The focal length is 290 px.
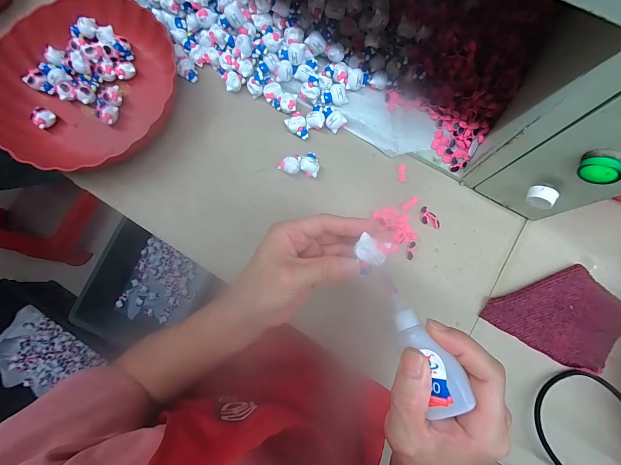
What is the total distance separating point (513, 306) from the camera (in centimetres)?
33.9

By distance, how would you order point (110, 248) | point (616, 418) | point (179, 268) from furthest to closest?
point (179, 268) > point (110, 248) > point (616, 418)

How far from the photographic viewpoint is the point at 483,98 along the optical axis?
13.55 inches

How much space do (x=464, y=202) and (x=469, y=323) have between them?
0.494 feet

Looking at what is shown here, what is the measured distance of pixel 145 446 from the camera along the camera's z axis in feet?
0.701

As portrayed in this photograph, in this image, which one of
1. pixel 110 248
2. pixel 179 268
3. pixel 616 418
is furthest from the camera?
pixel 179 268

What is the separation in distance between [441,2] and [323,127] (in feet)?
0.712

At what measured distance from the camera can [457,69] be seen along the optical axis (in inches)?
13.85

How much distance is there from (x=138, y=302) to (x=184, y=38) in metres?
0.955

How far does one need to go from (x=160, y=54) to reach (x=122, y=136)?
131 millimetres

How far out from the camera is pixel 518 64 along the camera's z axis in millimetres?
340

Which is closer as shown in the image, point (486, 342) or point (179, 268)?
point (486, 342)

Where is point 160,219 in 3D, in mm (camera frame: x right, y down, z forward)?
(-196, -18, 382)

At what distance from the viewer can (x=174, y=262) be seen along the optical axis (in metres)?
1.068

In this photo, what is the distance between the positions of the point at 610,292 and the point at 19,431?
22.64 inches

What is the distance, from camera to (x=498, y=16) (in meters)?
0.356

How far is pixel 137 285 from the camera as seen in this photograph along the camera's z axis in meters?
1.071

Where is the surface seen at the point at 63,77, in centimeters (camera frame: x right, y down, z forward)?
(-34.1, -21.6, 40.1)

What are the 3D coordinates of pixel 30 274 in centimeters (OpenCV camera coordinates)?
(-102.7, 15.1, 109.2)

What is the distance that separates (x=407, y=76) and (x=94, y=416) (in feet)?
1.564

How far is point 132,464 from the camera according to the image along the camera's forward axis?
198 millimetres

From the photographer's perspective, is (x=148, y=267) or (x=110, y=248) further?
(x=148, y=267)

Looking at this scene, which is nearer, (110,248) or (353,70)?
(353,70)
